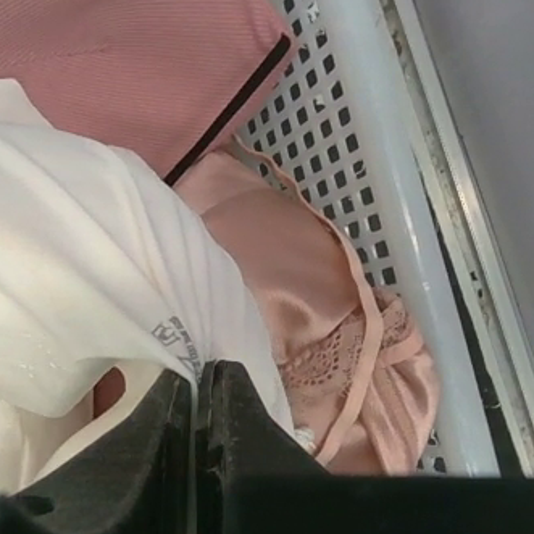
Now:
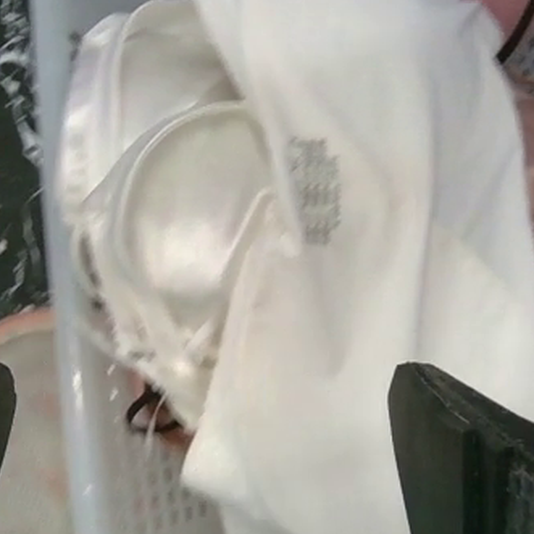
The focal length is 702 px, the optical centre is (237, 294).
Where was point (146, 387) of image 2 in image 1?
out of view
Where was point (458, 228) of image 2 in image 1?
hidden
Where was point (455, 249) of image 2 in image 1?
hidden
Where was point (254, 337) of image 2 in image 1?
out of view
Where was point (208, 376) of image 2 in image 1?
out of view
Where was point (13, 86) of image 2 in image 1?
out of view
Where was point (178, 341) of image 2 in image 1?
out of view
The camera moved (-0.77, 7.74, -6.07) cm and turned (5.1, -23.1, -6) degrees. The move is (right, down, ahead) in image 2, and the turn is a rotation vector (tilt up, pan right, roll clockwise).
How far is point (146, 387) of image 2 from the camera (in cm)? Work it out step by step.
Same point in image 1: out of view, so can't triangulate
Depth ≈ 30.6 cm
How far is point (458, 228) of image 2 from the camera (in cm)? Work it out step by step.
Same point in image 1: hidden, so can't triangulate
Depth ≈ 26.1 cm
